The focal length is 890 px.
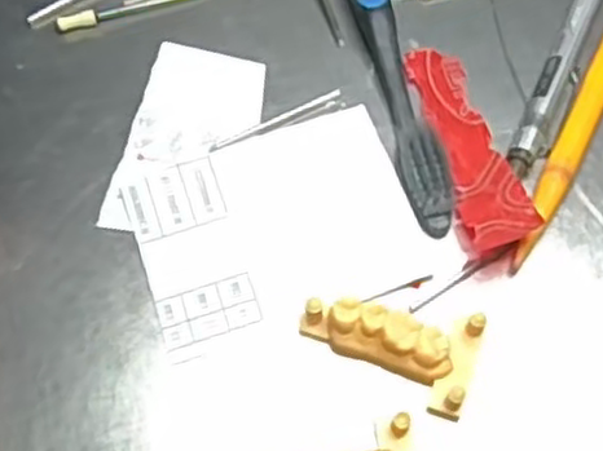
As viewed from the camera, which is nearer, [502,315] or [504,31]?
[502,315]

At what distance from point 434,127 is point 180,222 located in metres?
0.079

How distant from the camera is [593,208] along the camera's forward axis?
25.2 centimetres

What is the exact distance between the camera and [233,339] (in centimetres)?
24.0

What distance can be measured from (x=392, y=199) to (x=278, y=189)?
33mm

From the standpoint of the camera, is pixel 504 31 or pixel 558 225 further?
pixel 504 31

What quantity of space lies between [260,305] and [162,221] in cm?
3.7

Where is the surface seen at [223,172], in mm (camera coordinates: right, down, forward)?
(-23, -15, 260)

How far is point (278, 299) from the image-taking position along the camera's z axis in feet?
0.798

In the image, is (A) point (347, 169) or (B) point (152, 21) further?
(B) point (152, 21)

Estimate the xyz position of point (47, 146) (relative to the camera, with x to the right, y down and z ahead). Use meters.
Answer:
(-0.076, -0.024, 0.268)

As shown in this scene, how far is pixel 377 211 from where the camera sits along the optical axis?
25.3 centimetres

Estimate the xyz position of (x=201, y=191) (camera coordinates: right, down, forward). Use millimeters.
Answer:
(-29, -10, 256)

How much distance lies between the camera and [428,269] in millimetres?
247

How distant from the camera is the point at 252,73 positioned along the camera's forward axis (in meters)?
0.272

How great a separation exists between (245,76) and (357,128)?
3.9cm

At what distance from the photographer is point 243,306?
24.3cm

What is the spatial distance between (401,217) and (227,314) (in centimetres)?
5.6

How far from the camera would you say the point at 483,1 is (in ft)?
0.937

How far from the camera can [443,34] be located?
28.0cm
